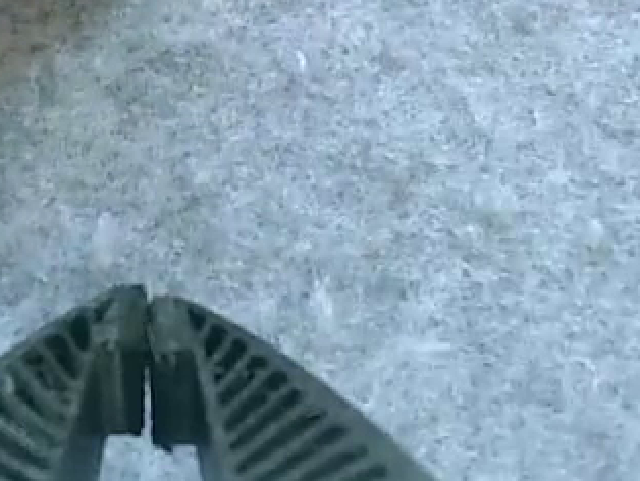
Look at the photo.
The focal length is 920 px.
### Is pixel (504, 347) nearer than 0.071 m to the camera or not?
nope

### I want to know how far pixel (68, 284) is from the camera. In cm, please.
17.6 cm

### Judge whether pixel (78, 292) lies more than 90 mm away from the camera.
yep

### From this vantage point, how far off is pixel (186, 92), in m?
0.185 m

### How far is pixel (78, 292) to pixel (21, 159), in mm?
32 mm

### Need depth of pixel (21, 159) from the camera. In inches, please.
7.3 in

